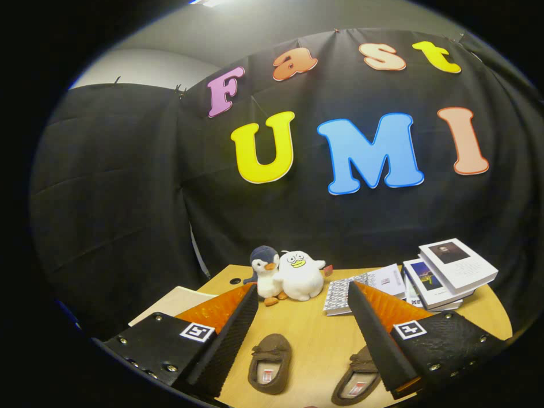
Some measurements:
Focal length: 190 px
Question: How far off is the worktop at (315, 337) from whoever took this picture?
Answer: From the viewpoint of this photo, the worktop at (315, 337) is 376 mm away.

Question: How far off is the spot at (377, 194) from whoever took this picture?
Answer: From the viewpoint of this photo, the spot at (377, 194) is 573 mm away.

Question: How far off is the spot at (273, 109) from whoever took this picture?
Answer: From the viewpoint of this photo, the spot at (273, 109) is 728 mm away.

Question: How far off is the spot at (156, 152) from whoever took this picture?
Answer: From the viewpoint of this photo, the spot at (156, 152) is 998 mm away.

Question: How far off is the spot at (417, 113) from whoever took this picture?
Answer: From the viewpoint of this photo, the spot at (417, 113) is 436 mm away.

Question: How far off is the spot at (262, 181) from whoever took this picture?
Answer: From the viewpoint of this photo, the spot at (262, 181) is 809 mm away.

